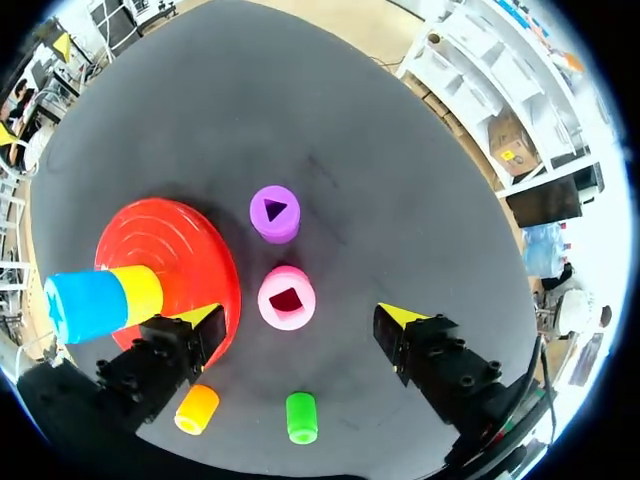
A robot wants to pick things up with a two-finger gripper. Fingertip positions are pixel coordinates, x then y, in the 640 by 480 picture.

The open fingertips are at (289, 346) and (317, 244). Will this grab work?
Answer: Yes

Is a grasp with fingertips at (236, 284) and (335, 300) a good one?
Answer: Yes

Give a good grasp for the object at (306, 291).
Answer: [[248, 289], [323, 296]]

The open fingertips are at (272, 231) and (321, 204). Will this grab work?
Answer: No

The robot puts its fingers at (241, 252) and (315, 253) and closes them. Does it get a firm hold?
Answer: No

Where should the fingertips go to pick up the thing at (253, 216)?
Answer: [[244, 229], [310, 207]]

